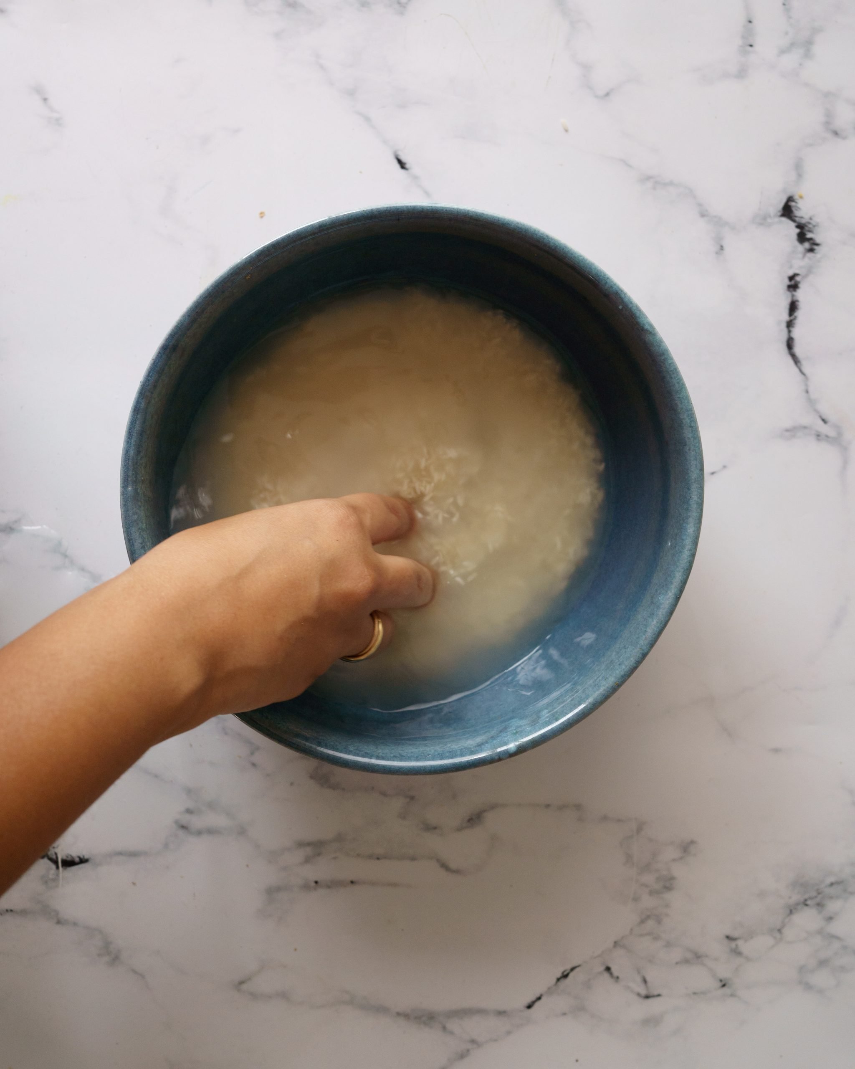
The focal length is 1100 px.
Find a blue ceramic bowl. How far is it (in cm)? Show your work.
Position in the image: (609, 389)
Endpoints: (284, 239), (626, 676)
Size in the image = √((626 − 284)² + (676 − 239)²) = 555 px
Real size ≈ 23.8 cm
Depth = focal length × real size ÷ size in the image = 1100 × 23.8 ÷ 555 = 47.2 cm
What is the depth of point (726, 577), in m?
0.537
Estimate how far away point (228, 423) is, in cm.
51.0
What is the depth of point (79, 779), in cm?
34.9
